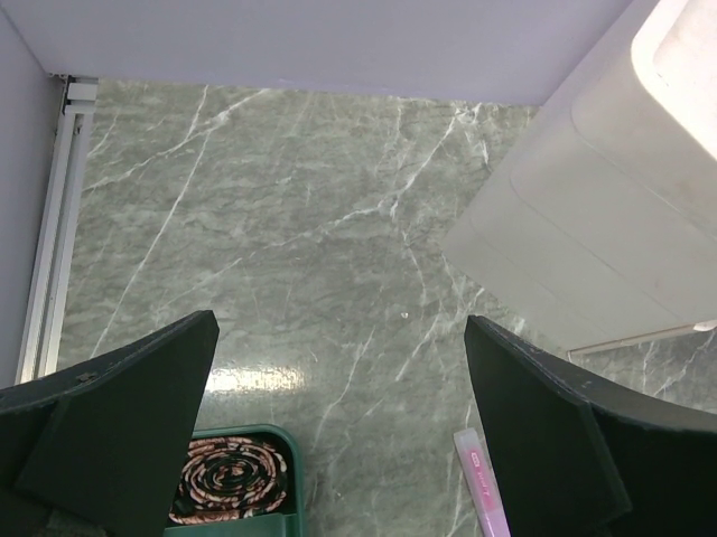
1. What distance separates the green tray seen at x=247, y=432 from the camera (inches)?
about 12.6in
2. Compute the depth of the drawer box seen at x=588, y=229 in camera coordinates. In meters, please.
about 0.315m
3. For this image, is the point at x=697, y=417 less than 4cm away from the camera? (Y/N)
N
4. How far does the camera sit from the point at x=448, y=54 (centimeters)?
about 48.8cm
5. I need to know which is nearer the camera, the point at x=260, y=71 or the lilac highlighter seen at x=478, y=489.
the lilac highlighter seen at x=478, y=489
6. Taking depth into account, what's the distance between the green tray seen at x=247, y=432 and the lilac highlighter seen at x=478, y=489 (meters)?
about 0.231m
